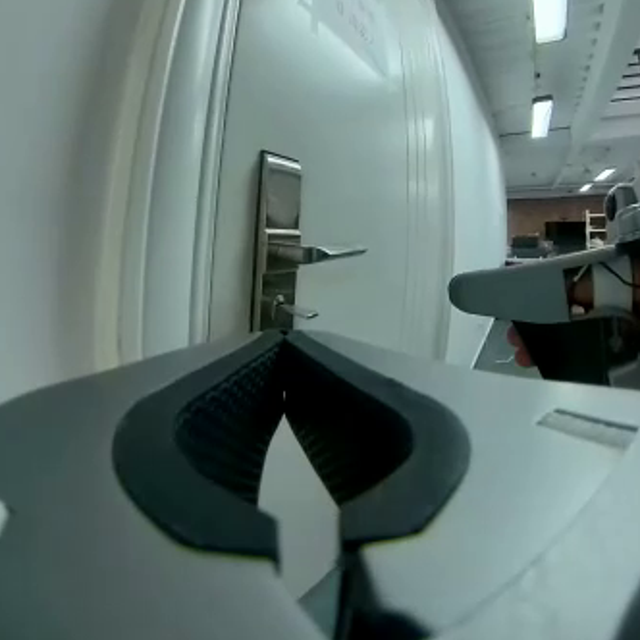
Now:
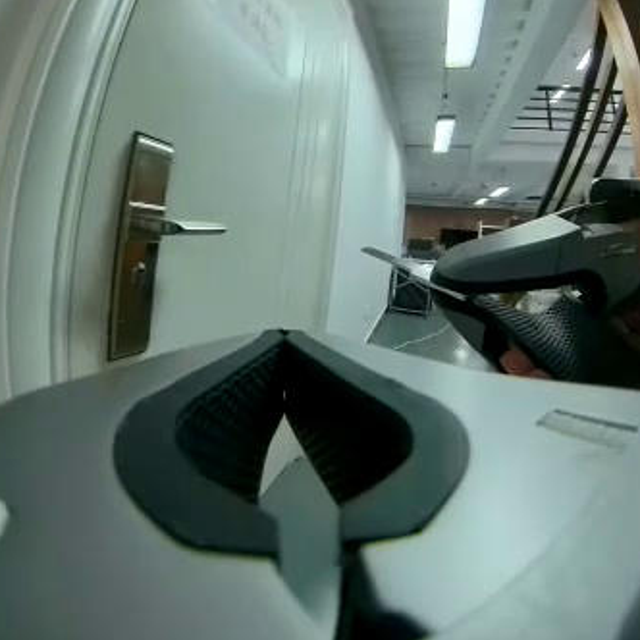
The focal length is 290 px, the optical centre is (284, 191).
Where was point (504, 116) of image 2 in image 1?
[602, 89]
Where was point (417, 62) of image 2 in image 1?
[503, 43]
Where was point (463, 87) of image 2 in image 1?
[555, 63]
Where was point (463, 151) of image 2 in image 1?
[563, 133]
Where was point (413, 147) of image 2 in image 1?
[510, 136]
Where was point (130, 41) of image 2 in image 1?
[241, 53]
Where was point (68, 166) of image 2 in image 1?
[197, 195]
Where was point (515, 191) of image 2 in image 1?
[621, 172]
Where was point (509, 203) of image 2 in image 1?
[616, 186]
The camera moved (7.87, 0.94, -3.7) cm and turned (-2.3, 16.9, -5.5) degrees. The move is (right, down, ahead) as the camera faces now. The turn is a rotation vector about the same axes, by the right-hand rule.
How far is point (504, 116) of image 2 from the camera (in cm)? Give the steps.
Match in image 1: (602, 89)
Lens distortion: too large to triangulate
Estimated depth: about 236.3 cm
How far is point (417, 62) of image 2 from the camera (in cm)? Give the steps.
Match in image 1: (503, 43)
Lens distortion: too large to triangulate
Estimated depth: about 221.0 cm
